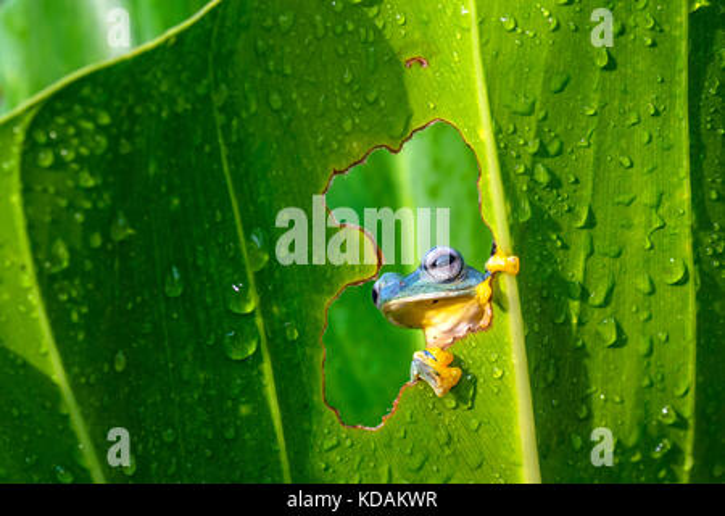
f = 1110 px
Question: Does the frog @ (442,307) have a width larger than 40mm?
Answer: No.

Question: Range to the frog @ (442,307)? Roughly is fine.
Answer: 224mm.

